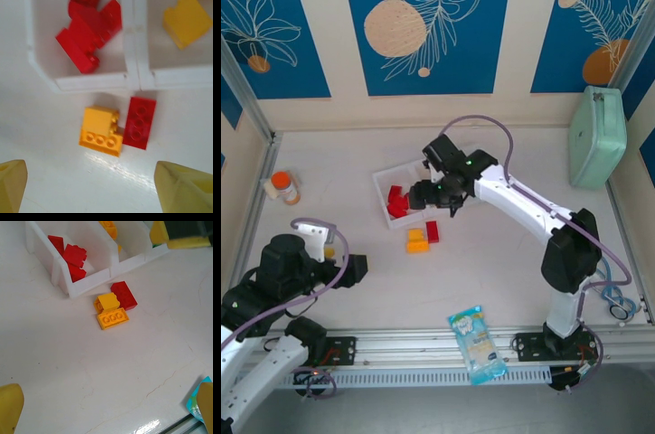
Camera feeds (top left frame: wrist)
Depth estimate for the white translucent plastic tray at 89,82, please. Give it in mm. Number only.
218

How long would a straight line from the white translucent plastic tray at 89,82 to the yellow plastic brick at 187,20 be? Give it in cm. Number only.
12.3

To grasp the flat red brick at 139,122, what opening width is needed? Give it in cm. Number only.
3.1

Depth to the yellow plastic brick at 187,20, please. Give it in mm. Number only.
176

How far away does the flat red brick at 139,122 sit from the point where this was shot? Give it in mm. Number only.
220

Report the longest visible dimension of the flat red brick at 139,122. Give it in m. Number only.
0.064

